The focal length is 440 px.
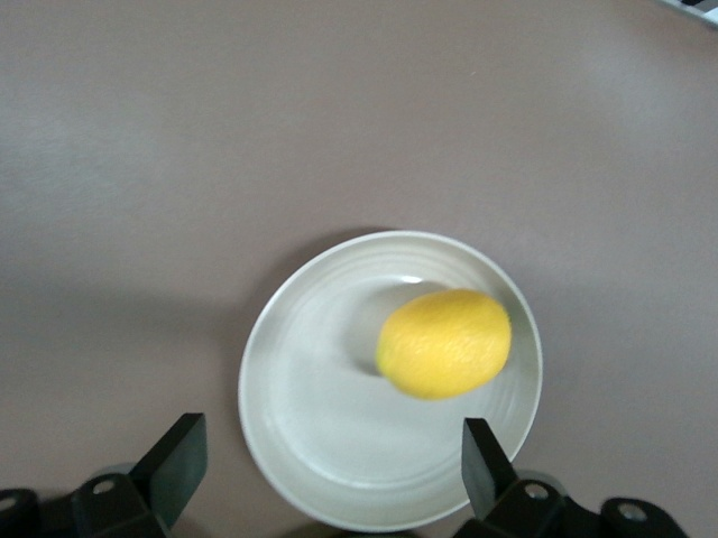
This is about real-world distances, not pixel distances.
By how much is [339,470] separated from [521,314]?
0.521 ft

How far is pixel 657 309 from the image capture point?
333mm

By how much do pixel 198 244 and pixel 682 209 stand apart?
351 millimetres

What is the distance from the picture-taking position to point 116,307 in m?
0.263

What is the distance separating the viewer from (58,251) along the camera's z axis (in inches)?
10.00

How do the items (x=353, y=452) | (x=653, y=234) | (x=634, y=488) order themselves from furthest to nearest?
(x=634, y=488) → (x=653, y=234) → (x=353, y=452)

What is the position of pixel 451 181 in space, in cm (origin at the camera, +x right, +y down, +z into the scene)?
(6.0, -6.2, 29.1)

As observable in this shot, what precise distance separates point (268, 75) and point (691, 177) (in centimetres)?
31.5

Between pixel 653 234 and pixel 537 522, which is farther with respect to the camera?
pixel 653 234

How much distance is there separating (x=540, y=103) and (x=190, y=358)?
288 millimetres

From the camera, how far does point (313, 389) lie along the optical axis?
28.3 cm

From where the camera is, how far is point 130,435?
27.4cm

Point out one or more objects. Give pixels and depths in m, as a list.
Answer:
- smooth beige plate (303,416): 0.282 m

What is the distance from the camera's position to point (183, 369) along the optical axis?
27.5 centimetres

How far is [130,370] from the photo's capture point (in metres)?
0.269

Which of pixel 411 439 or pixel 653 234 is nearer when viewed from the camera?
pixel 411 439

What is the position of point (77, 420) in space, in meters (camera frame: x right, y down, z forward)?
(-0.176, 0.091, 0.267)

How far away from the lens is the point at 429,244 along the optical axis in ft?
0.892
